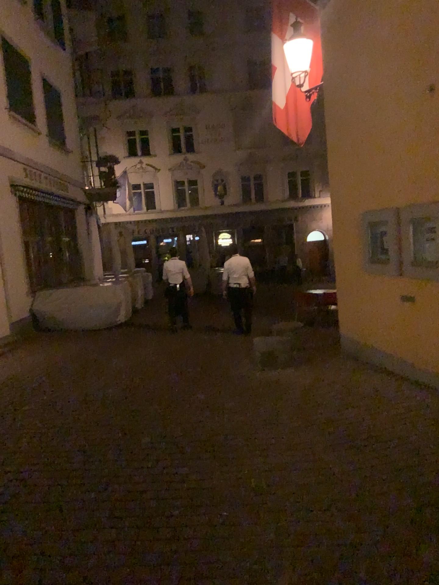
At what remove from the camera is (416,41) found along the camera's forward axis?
14.3 ft

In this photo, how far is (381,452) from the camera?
3.38 meters

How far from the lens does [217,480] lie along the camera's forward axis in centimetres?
314

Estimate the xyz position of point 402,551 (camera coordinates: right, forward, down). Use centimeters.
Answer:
(88, 232, 126)

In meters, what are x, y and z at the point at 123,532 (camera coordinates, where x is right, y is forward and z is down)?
(-0.51, 2.61, 1.32)

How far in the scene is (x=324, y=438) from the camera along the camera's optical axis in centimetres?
369

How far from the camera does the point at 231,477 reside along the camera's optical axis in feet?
10.4

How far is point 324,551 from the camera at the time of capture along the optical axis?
7.76ft

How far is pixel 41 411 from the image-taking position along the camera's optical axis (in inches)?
183

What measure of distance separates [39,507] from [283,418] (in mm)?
2105

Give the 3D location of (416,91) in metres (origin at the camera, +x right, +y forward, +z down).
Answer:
(1.81, 4.46, -1.79)

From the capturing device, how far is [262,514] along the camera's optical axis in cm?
270

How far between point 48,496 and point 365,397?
9.36 feet

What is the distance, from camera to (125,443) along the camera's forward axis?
3807 millimetres
